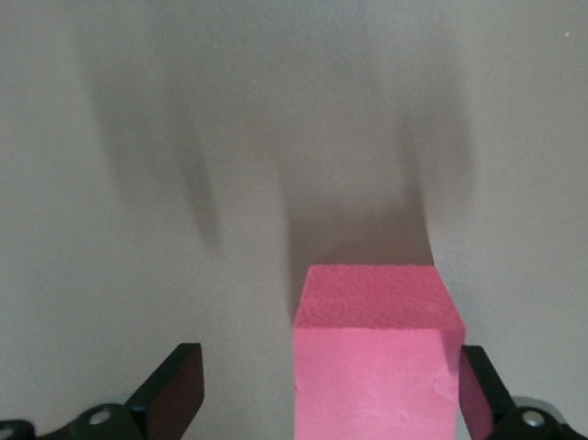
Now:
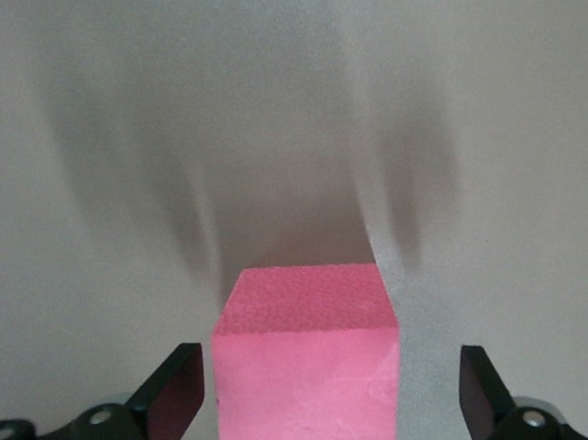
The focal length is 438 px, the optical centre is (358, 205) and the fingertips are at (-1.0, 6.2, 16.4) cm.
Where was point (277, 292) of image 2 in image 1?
[346, 289]
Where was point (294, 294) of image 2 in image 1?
[363, 292]
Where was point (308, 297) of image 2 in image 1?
[376, 296]
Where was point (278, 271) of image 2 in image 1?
[344, 269]
